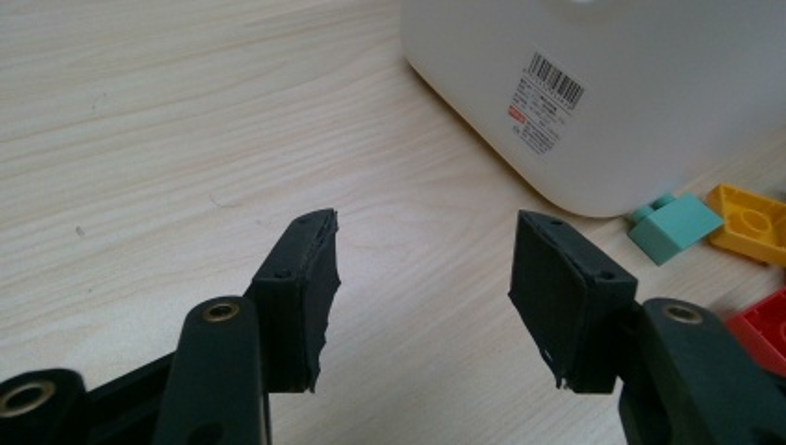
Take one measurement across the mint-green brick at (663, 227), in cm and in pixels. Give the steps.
True span ≈ 3.4 cm
Endpoints: (639, 244), (700, 203)
Span in the image = √((700 - 639)² + (244 - 203)²) = 73 px
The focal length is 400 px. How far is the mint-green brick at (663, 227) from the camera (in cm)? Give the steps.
Depth = focal length · true span / span in the image = 400 · 3.4 / 73 = 18.6 cm
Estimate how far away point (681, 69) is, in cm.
11.9
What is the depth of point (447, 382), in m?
0.14
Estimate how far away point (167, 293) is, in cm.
15.0
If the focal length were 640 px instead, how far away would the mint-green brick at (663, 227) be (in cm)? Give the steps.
Depth = focal length · true span / span in the image = 640 · 3.4 / 73 = 29.8 cm
